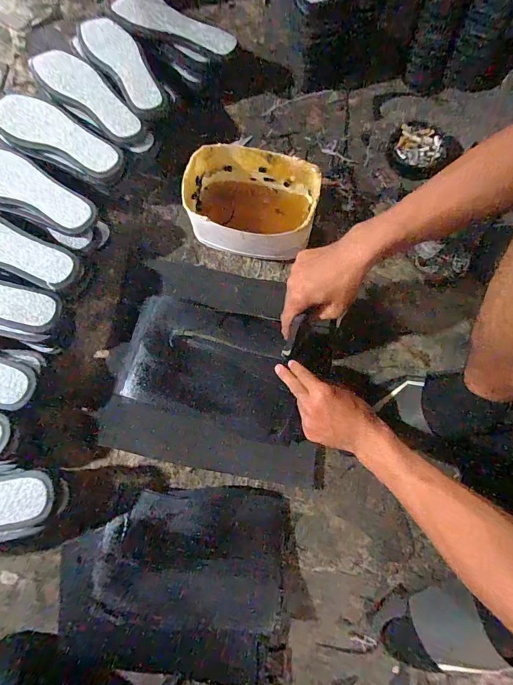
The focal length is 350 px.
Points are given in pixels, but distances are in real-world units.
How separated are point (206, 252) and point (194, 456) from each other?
1.105 feet

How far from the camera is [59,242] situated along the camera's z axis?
54.4 cm

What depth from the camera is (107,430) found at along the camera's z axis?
0.51 m

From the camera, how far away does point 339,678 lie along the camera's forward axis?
20.08 inches

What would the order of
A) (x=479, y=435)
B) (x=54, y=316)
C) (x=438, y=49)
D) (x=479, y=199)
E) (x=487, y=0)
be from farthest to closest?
1. (x=438, y=49)
2. (x=487, y=0)
3. (x=54, y=316)
4. (x=479, y=435)
5. (x=479, y=199)

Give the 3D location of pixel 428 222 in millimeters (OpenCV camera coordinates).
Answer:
(182, -127, 365)

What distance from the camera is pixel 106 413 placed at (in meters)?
0.51

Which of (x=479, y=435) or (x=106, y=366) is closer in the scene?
(x=479, y=435)

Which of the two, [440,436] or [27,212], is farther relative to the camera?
[27,212]

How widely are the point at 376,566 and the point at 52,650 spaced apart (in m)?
0.48

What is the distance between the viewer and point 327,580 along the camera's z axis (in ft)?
1.63

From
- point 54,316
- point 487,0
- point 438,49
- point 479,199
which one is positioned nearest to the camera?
point 479,199

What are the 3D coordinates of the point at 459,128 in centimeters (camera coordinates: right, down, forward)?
(42.7, -45.0, 72.4)

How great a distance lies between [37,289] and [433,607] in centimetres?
68.9

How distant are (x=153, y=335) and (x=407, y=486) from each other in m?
0.39

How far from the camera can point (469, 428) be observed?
1.366 feet

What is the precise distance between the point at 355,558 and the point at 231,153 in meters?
0.61

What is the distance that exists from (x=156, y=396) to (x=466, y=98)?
31.94 inches

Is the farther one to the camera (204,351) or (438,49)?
(438,49)

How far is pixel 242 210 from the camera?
59.0 cm

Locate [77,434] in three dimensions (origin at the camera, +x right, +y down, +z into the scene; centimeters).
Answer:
(-25.2, 13.0, 50.1)

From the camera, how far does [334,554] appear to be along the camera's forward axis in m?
0.50

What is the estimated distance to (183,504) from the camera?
0.52m
